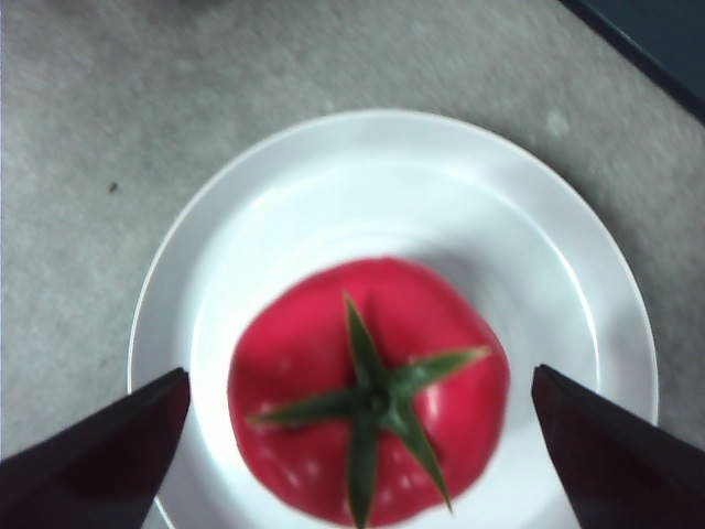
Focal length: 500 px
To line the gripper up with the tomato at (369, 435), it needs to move 0.001 m to the right.
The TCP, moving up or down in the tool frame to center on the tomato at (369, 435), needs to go 0.013 m down.
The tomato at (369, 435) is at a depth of 0.125 m.
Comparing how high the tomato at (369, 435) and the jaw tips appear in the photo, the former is lower.
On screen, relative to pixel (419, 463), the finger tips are higher.
